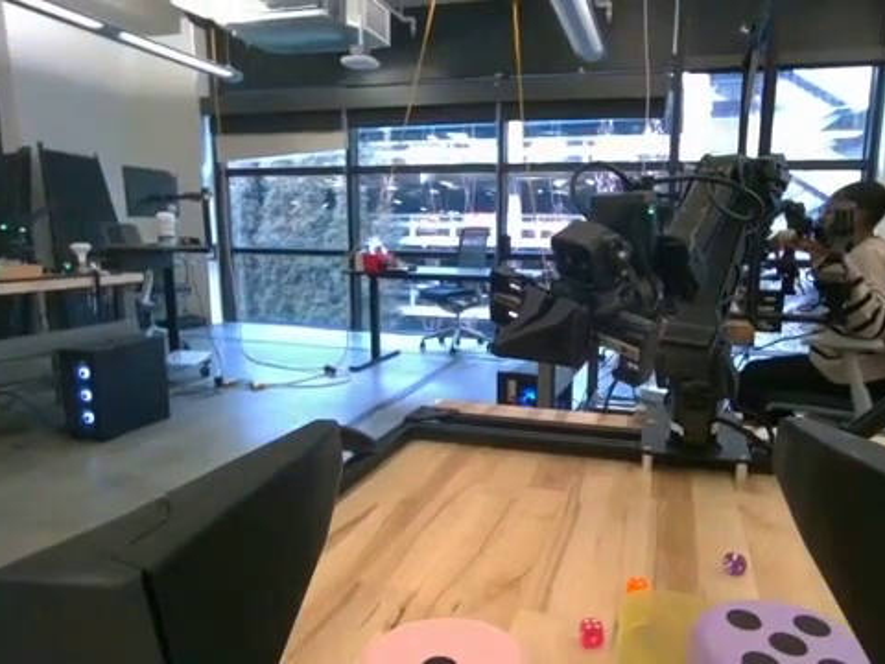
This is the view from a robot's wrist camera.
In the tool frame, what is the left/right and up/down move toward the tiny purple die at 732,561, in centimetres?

Right by 17.1 centimetres, down by 28.6 centimetres

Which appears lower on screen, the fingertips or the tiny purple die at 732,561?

The tiny purple die at 732,561

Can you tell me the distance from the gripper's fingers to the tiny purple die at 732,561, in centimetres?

About 45.0 centimetres

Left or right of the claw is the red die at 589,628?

Right

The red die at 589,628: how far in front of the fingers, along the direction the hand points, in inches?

About 8.6 inches

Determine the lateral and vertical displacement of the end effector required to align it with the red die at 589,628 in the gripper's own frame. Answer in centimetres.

Right by 4.1 centimetres, down by 26.9 centimetres

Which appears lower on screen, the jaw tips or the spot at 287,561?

The spot at 287,561

